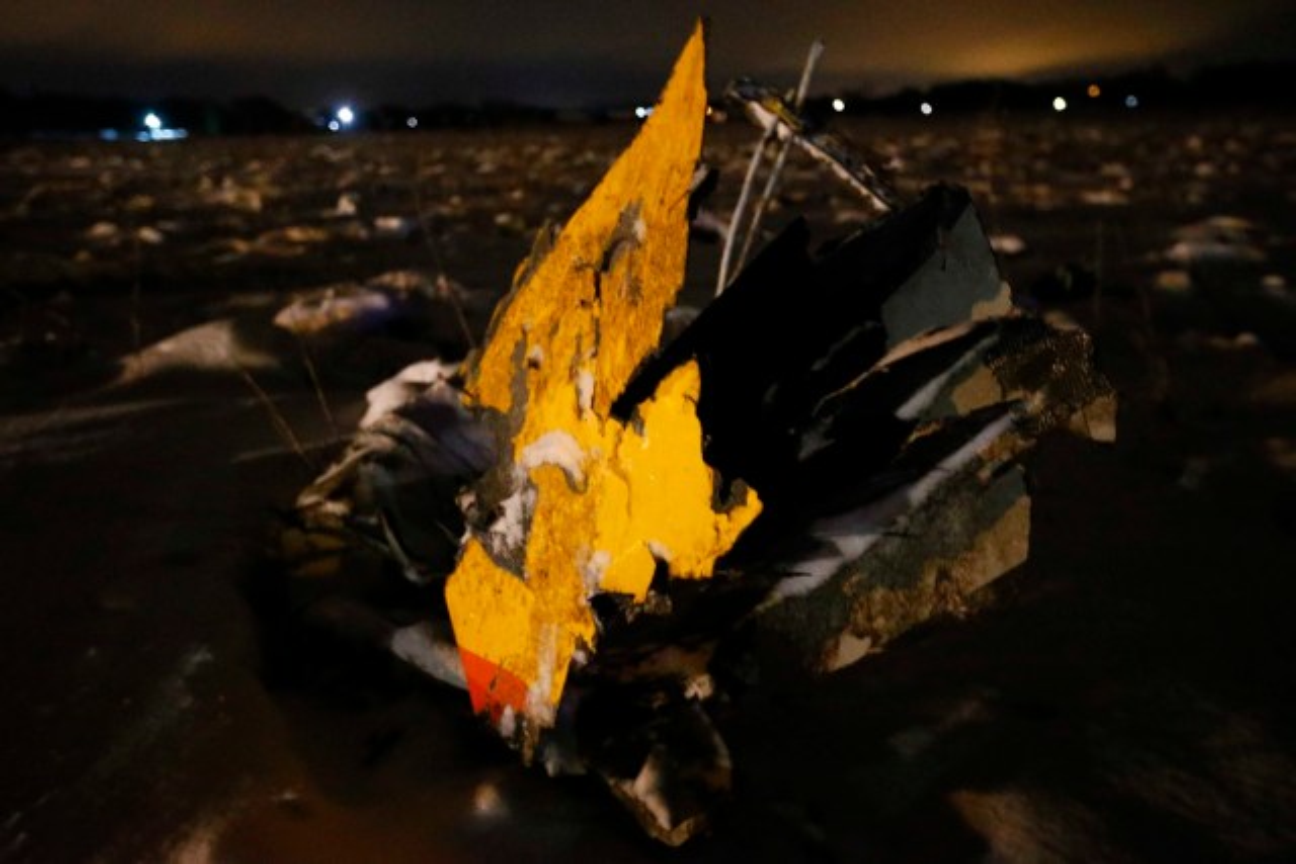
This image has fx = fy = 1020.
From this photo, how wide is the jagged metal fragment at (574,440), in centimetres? I'd put it at 39.8 centimetres.
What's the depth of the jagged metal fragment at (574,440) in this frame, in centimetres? The depth is 134.5 centimetres.
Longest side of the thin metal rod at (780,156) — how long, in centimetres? Approximately 39.9 centimetres.
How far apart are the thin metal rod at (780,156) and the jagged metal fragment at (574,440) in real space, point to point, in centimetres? Approximately 72.3 centimetres.
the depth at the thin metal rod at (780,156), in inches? Close to 69.6 inches.
